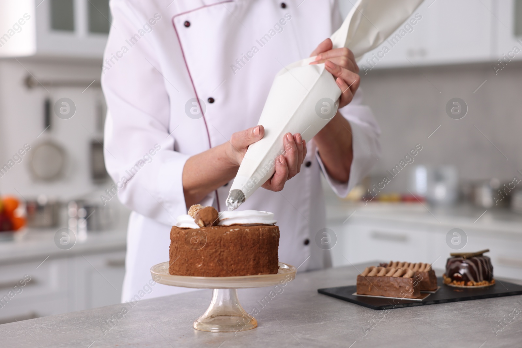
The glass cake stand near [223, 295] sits 1.24 meters from the camera.
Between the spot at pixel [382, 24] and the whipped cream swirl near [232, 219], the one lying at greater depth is the spot at pixel [382, 24].
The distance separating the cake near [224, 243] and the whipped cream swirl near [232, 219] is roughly 0.04 meters.
